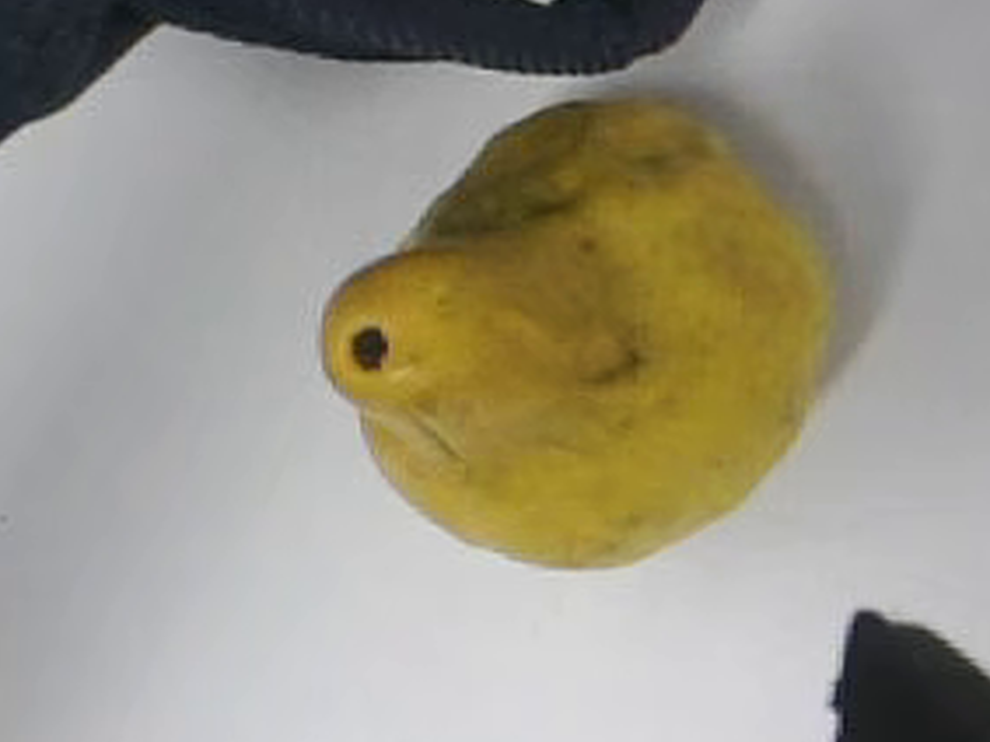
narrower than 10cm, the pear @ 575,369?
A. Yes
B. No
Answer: A
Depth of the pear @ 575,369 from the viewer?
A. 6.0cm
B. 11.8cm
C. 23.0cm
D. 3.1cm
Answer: C
